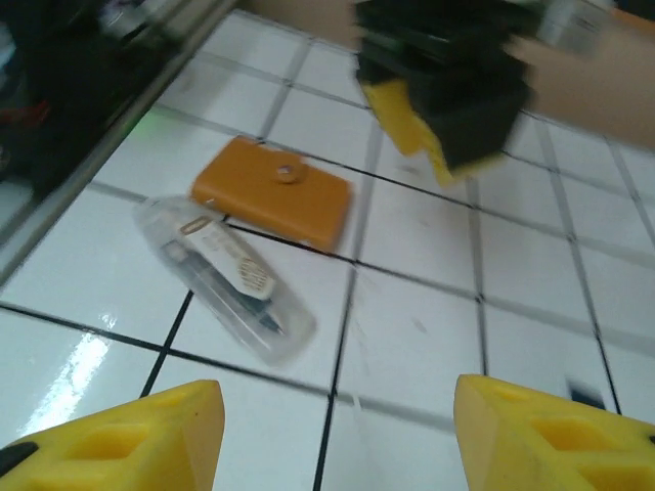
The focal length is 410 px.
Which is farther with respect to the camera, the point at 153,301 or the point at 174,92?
the point at 174,92

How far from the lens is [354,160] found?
14.49 inches

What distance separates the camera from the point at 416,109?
0.201 m

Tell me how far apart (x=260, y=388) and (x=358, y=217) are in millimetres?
156

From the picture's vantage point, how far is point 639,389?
0.291 metres

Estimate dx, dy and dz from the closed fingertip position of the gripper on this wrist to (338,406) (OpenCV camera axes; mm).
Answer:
(4, 56, 140)

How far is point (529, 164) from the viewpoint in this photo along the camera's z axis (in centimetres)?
43.3

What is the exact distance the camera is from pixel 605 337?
1.027 ft

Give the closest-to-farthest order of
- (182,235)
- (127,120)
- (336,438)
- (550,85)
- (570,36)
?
(570,36) < (336,438) < (182,235) < (127,120) < (550,85)

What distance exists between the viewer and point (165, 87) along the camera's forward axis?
0.367 metres

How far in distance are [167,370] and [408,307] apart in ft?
0.531

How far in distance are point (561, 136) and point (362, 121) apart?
26.0 cm

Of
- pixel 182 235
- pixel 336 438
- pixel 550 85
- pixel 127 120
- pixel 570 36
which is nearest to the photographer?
pixel 570 36

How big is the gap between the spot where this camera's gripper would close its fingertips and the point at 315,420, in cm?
14.7

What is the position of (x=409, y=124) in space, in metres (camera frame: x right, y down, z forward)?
(0.056, -0.085, 0.272)

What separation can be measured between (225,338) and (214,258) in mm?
50

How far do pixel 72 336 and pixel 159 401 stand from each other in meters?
0.180

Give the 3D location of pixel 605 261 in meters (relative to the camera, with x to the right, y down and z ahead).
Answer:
(0.255, 0.011, 0.367)

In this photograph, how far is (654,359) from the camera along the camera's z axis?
311 mm

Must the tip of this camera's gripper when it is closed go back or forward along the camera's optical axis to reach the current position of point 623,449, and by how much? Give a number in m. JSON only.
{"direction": "back", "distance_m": 0.034}

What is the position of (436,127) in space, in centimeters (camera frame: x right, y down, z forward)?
(5.3, -6.0, 19.6)

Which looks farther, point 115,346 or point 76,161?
point 76,161

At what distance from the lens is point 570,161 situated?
0.457 m

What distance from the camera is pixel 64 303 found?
23.1 cm

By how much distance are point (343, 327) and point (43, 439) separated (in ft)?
0.682

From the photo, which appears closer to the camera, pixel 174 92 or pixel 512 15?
pixel 512 15

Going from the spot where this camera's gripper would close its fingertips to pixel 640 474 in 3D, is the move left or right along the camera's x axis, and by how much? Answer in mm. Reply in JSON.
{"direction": "right", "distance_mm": 42}
